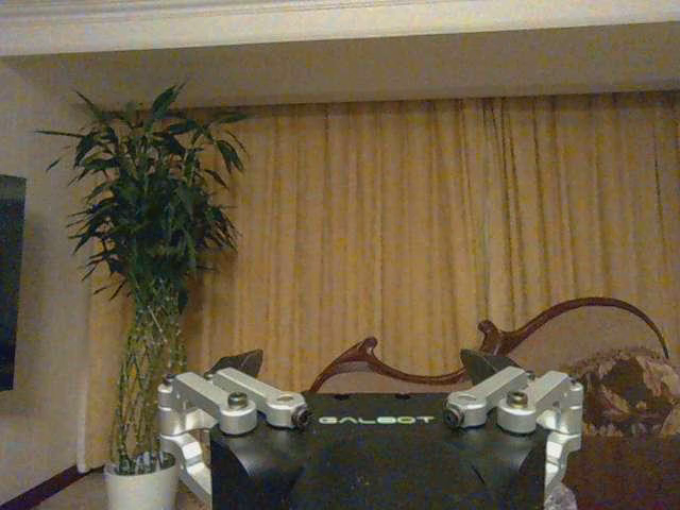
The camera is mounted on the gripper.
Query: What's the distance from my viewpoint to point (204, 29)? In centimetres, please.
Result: 194.4 cm
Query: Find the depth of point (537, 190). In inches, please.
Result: 100.8 in
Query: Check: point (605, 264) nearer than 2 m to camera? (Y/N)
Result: N
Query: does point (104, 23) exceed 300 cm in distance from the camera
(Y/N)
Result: N
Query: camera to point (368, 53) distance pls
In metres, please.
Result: 2.023 m
